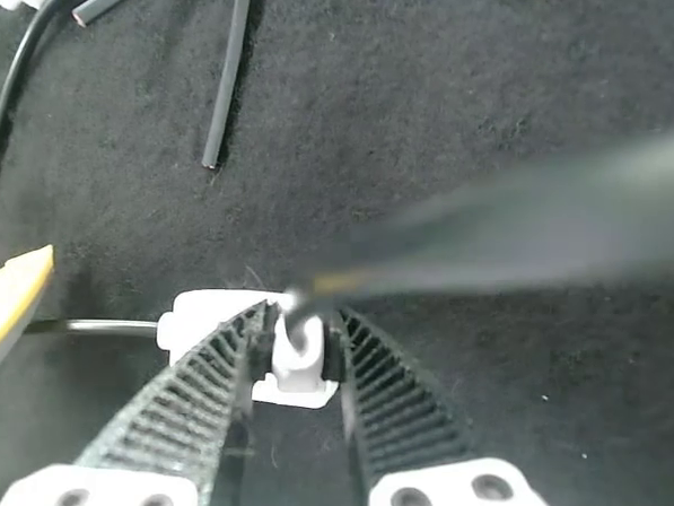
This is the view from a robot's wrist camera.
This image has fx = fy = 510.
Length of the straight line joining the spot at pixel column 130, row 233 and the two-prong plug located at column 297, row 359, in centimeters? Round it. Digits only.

9

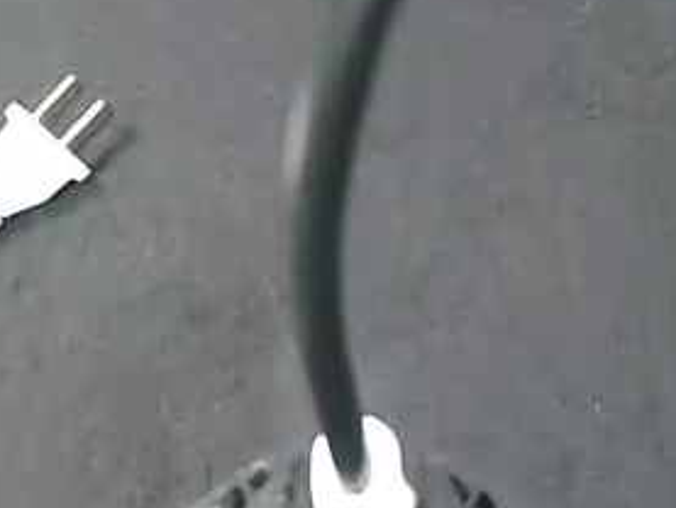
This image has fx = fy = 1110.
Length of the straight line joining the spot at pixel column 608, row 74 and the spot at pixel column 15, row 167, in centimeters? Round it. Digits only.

14

